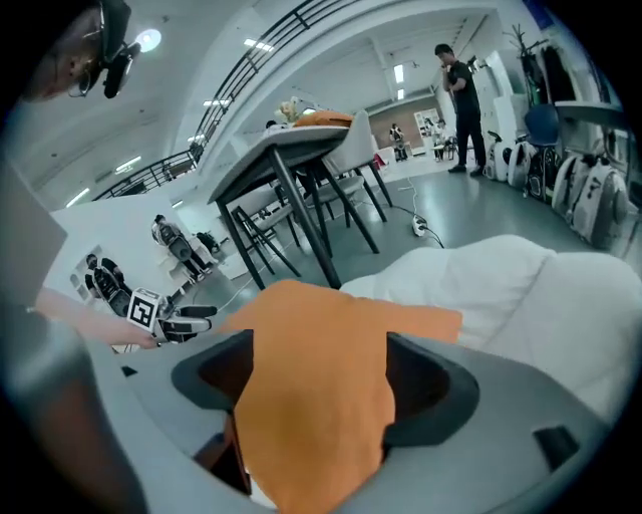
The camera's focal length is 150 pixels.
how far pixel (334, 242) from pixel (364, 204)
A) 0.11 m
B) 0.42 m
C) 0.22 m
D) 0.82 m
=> D
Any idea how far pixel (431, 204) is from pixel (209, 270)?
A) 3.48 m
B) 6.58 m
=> A
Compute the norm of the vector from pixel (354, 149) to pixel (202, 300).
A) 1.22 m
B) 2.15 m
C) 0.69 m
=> B
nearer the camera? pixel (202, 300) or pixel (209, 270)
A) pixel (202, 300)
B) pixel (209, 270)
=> A
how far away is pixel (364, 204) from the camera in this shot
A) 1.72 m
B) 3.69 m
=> A
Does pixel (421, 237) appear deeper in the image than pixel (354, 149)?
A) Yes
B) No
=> A
